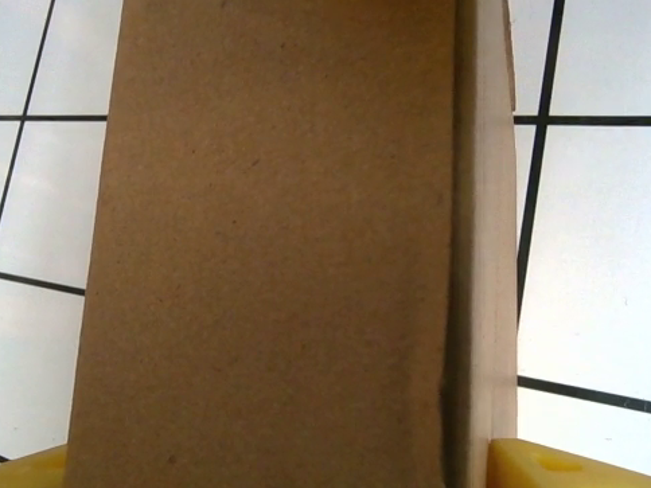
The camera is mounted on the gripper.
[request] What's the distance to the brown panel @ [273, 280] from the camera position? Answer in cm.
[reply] 6.4cm
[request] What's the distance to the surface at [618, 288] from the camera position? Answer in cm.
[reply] 18.9cm
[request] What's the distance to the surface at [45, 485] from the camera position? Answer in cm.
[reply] 6.8cm
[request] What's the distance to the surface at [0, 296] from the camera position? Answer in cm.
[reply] 30.4cm
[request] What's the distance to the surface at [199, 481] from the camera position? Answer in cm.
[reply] 6.2cm
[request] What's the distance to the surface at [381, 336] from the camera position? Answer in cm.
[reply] 6.1cm
